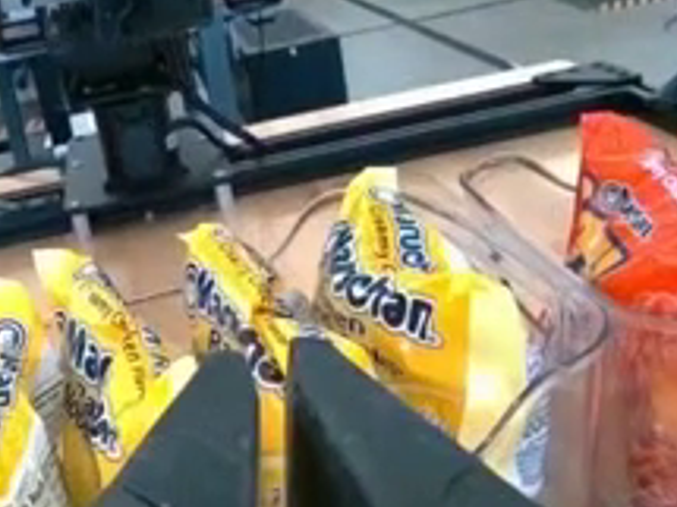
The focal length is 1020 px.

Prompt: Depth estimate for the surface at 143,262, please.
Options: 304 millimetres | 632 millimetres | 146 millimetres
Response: 632 millimetres

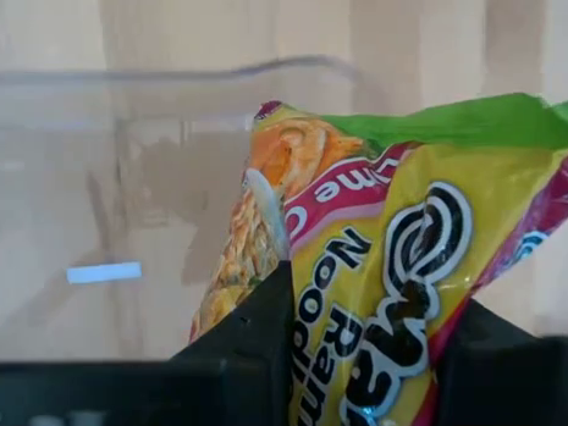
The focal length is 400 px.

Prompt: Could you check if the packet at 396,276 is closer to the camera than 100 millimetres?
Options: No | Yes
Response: Yes

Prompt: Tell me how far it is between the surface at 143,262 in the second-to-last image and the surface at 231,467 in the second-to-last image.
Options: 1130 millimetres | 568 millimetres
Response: 568 millimetres

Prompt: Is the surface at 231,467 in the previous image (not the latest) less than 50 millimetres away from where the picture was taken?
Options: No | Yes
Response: No

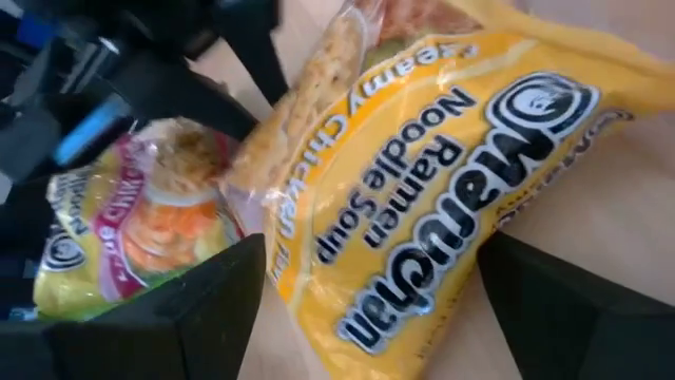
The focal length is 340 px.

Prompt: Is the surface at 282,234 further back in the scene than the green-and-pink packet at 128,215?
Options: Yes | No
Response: No

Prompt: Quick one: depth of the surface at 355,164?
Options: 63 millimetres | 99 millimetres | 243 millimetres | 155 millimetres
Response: 99 millimetres

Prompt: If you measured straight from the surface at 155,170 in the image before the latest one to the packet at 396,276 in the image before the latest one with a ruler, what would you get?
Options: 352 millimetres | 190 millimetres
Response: 190 millimetres

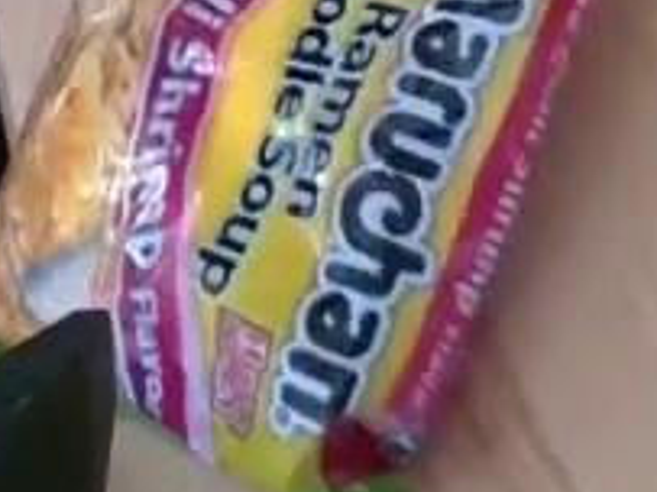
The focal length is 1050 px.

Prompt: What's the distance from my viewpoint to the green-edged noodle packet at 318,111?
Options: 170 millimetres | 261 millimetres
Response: 170 millimetres

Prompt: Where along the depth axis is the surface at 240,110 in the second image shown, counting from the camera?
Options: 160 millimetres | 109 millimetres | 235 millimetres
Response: 235 millimetres

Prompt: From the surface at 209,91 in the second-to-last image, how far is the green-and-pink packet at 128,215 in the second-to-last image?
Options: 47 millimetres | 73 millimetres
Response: 73 millimetres

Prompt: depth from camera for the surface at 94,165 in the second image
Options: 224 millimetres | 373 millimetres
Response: 224 millimetres

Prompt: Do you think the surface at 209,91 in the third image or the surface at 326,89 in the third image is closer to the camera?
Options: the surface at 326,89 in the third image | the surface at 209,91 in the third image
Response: the surface at 326,89 in the third image

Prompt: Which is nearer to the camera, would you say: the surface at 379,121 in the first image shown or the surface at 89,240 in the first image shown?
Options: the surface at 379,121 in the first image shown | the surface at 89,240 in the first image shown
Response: the surface at 89,240 in the first image shown

